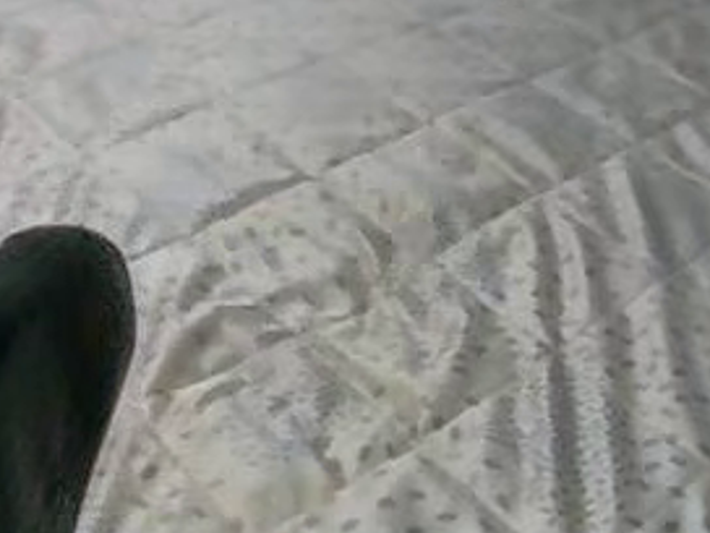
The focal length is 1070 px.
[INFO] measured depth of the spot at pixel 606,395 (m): 0.51
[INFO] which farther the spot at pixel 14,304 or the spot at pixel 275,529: spot at pixel 275,529
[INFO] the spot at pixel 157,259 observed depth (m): 0.57
